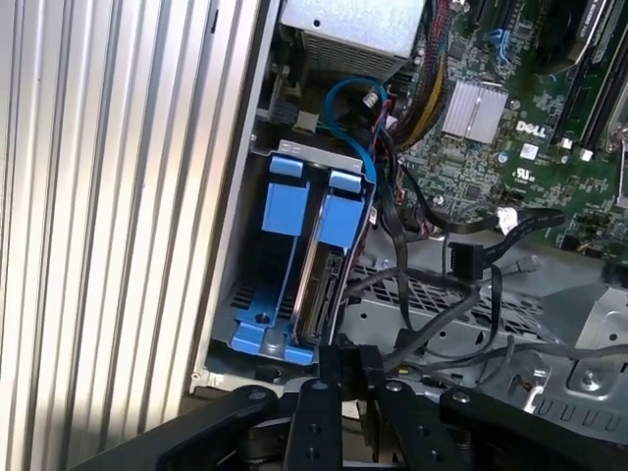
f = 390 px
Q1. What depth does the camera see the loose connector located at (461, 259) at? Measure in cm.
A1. roughly 15.6 centimetres

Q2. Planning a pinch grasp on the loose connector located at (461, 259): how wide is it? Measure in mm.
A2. roughly 13 millimetres

